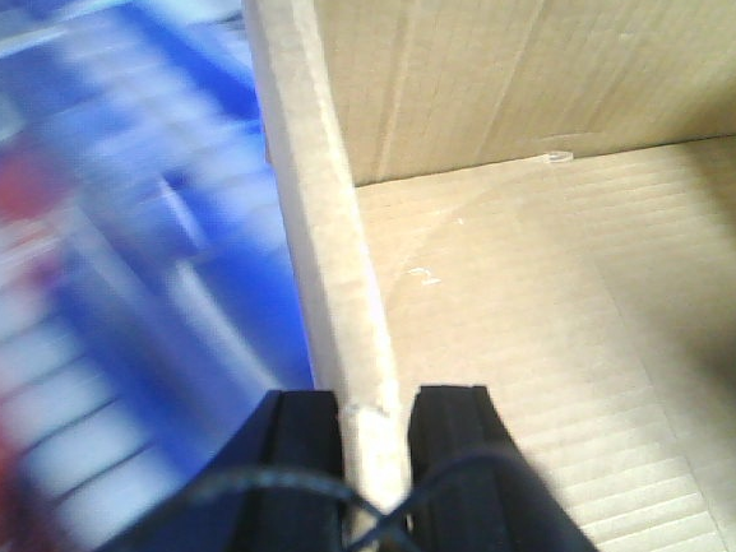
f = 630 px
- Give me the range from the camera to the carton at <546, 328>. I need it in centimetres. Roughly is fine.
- Somewhere near 31 cm.
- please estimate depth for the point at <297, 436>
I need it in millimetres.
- Roughly 99 mm.
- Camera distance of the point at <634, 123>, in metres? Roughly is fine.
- 0.35 m.
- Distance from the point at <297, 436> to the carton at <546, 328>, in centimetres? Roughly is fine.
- The distance is about 23 cm.
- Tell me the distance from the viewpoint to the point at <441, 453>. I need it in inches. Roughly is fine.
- 4 in.
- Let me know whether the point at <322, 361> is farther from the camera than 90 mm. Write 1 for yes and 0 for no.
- 1
